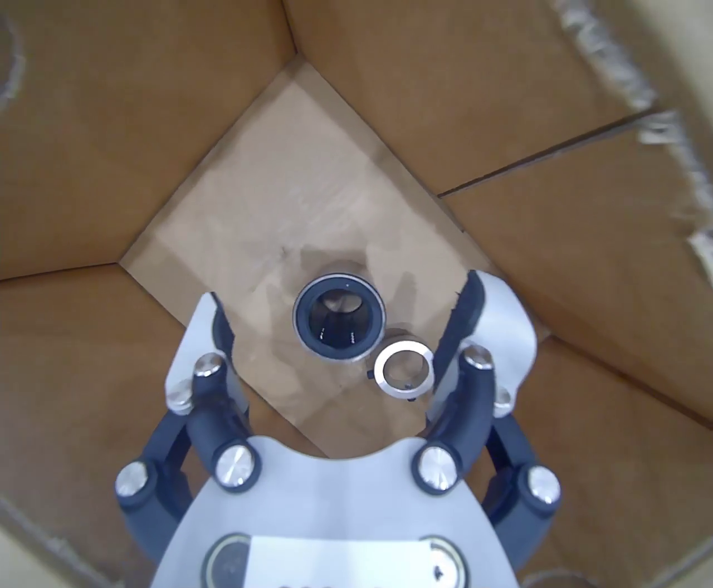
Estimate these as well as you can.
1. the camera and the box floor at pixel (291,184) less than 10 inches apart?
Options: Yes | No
Yes
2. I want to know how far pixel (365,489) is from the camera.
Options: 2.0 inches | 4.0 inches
2.0 inches
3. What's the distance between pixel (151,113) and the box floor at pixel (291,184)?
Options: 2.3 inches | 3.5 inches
3.5 inches
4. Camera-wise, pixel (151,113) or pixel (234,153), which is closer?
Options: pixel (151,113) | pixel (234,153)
pixel (151,113)
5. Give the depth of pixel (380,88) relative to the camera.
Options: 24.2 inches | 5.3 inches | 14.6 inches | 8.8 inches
5.3 inches
